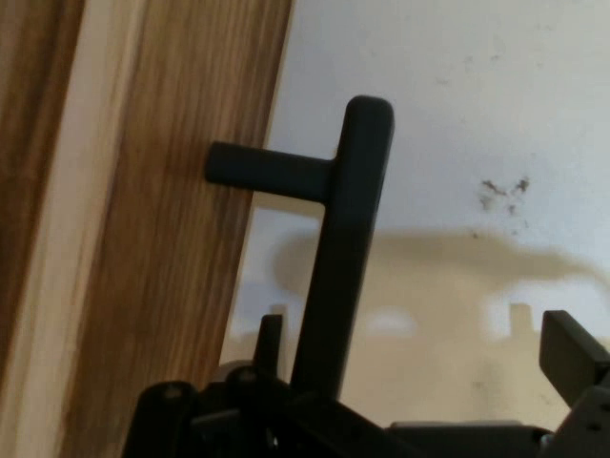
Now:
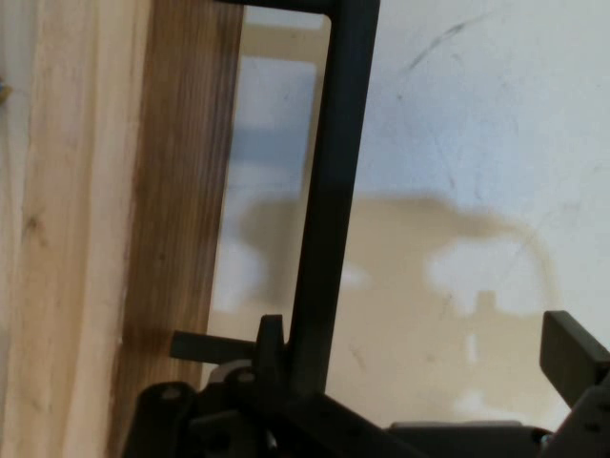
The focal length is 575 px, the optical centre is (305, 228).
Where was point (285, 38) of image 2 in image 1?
out of view
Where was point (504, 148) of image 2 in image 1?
out of view
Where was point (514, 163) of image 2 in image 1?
out of view
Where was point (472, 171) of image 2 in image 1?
out of view
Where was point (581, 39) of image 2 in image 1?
out of view
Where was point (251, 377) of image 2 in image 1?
on the gripper
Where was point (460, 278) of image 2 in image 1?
out of view
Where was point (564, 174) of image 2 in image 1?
out of view
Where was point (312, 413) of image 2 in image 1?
on the gripper
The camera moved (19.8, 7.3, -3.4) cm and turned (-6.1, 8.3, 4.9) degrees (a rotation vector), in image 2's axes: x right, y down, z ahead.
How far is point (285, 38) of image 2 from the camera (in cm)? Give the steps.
Same point in image 1: out of view, so can't triangulate
Estimated depth ≈ 25.9 cm
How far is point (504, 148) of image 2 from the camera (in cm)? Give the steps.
Same point in image 1: out of view, so can't triangulate
Estimated depth ≈ 25.3 cm
